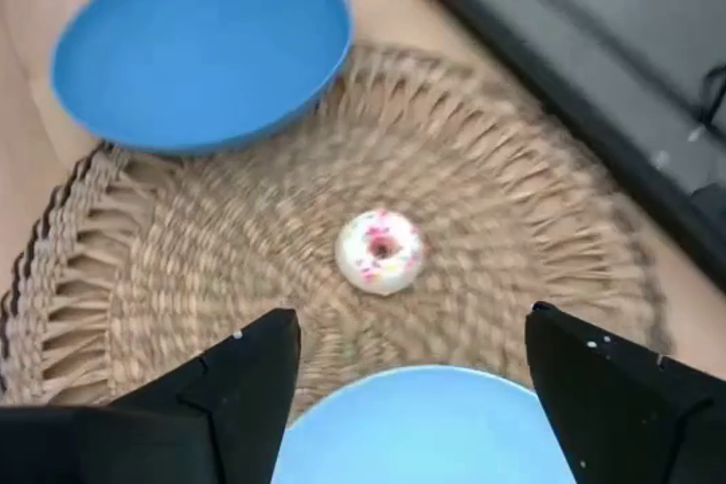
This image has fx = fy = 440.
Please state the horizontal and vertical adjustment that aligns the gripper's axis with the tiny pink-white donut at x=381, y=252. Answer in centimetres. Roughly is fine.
Move 1 cm left and 3 cm down.
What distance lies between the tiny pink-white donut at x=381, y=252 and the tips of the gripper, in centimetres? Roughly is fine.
About 13 cm straight-line.
